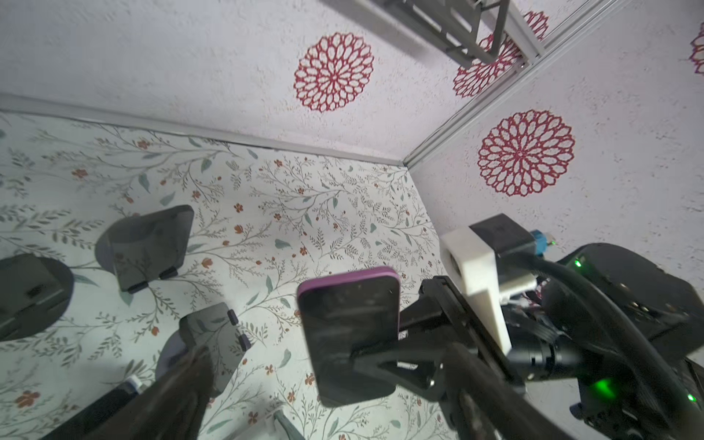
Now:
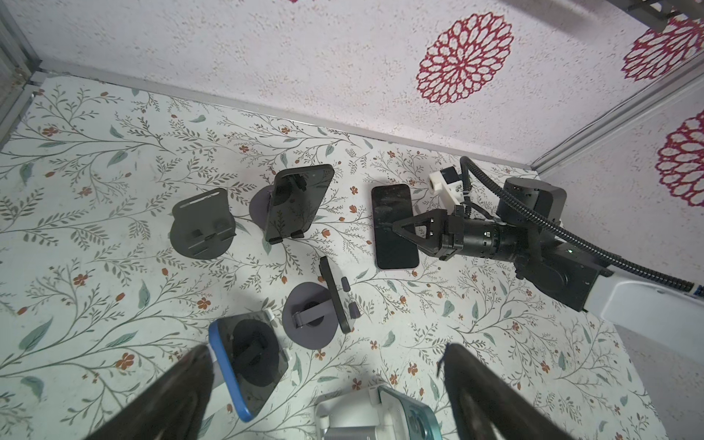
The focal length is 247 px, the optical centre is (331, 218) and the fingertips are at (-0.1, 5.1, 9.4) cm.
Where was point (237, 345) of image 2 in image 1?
out of view
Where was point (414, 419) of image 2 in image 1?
out of view
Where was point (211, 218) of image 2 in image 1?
[23, 288]
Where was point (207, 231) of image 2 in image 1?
[18, 305]
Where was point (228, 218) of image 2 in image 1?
[54, 280]
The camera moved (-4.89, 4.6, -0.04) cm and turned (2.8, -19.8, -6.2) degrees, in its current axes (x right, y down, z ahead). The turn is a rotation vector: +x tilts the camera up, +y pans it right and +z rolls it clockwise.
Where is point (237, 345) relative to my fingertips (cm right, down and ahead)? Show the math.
Same point in image 1: out of view, so can't triangulate
Depth by eye ≈ 19.8 cm
Right of the camera ≈ -7.5 cm
Down from the camera ≈ 9.5 cm
Offset = (right, down, depth) - fingertips = (-7.5, 9.5, 19.8) - (-0.1, 5.1, 9.4) = (-7.4, 4.4, 10.4) cm
Between the fingers? no
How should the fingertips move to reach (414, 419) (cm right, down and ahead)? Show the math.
Same point in image 1: out of view, so can't triangulate
Depth by eye ≈ 21.6 cm
Right of the camera ≈ 7.4 cm
Down from the camera ≈ 16.6 cm
Offset = (right, down, depth) - fingertips = (7.4, 16.6, 21.6) - (-0.1, 5.1, 9.4) = (7.5, 11.5, 12.2) cm
Between the fingers? no
